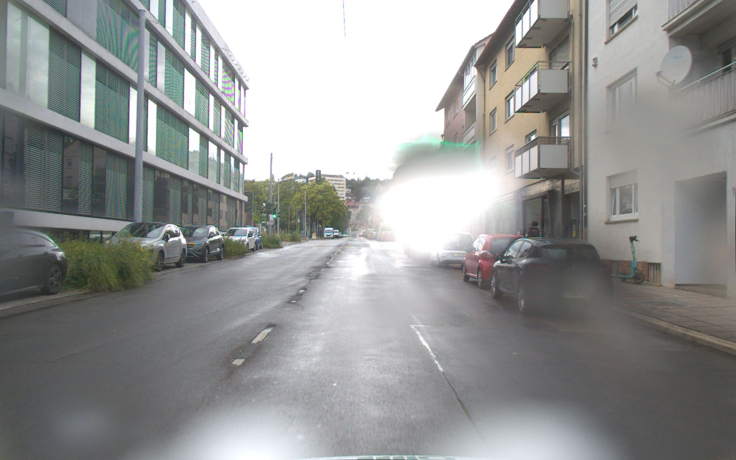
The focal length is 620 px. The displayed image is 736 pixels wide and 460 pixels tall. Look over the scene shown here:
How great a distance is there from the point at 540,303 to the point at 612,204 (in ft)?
30.5

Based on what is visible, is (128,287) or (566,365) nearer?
(566,365)

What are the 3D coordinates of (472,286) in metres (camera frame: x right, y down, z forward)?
(2.87, 1.66, 17.97)

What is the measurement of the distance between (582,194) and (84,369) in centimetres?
1857

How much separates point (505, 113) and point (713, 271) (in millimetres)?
19732

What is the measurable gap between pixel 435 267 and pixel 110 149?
15471mm

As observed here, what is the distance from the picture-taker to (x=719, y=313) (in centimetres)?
1107

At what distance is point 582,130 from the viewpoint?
22.0 m

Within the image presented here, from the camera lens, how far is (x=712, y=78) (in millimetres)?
16035

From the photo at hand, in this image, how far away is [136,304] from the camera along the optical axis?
12608 millimetres

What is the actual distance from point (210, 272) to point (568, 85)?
47.8 ft

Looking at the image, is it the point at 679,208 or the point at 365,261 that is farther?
the point at 365,261

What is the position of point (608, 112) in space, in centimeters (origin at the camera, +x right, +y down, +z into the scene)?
(751, -348, 1985)

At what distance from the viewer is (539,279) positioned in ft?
38.2

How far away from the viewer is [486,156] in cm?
3855

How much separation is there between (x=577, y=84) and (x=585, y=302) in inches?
520

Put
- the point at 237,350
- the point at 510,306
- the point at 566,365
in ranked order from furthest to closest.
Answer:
the point at 510,306 → the point at 237,350 → the point at 566,365

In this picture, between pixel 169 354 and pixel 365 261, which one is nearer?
pixel 169 354

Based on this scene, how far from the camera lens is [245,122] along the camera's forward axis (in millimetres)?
60461

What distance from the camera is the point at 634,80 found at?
18179 mm

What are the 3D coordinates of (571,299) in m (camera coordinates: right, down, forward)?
(3.66, 1.29, 11.47)

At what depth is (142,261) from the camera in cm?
1701

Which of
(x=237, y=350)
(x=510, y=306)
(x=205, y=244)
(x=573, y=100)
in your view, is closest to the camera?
(x=237, y=350)
